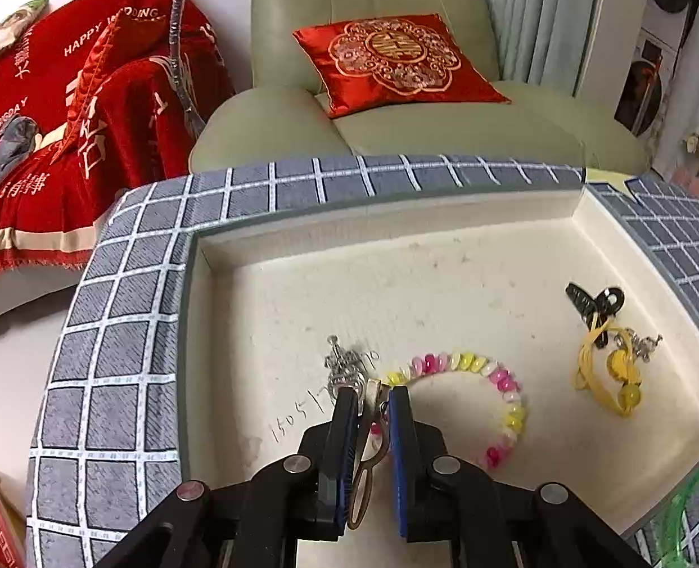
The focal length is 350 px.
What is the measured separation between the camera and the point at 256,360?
16.7 centimetres

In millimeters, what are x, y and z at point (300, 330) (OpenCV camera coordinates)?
(-26, 24, 178)

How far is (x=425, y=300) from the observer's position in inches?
7.45

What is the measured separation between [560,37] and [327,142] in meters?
0.880

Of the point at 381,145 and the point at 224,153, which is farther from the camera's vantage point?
the point at 381,145

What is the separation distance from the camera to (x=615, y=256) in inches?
8.15

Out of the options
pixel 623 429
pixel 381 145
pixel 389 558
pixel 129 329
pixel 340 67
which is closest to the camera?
pixel 389 558

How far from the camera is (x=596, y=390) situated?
14.1 centimetres

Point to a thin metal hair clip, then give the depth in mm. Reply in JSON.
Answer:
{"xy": [366, 464], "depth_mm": 120}

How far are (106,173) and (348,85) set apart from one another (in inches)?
20.91

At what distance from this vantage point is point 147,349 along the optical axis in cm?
17.3

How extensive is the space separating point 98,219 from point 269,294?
637 mm

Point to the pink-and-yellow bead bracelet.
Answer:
(476, 402)

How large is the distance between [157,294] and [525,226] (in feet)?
0.862

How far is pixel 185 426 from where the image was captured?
0.380ft

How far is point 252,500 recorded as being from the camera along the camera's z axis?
63mm

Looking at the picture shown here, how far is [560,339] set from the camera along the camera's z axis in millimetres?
169

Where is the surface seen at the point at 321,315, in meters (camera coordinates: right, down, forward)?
(-0.015, 0.017, 0.184)

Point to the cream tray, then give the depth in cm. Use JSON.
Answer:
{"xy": [484, 284], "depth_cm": 19.6}

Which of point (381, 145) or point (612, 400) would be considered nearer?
point (612, 400)
